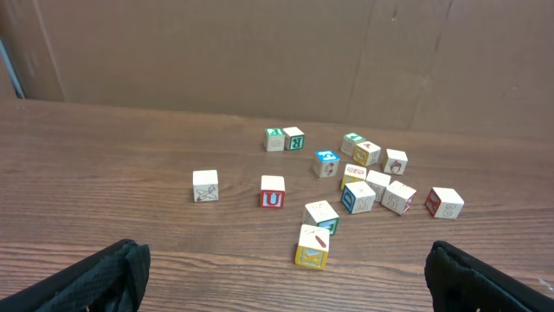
(1) Depth of the spot at pixel (x=312, y=61) from the viewer? Give it in centimetres.
Solution: 56.1cm
(2) Guess how far the spot at pixel (x=384, y=77) is from the lens. Give it in centimetres.
Solution: 57.5cm
(3) I need to know which of the spot at pixel (x=86, y=137) and the spot at pixel (x=362, y=198) is farther from the camera.
Solution: The spot at pixel (x=86, y=137)
(4) Which of the spot at pixel (x=308, y=289) and the spot at pixel (x=335, y=166) is the camera farther from?
Solution: The spot at pixel (x=335, y=166)
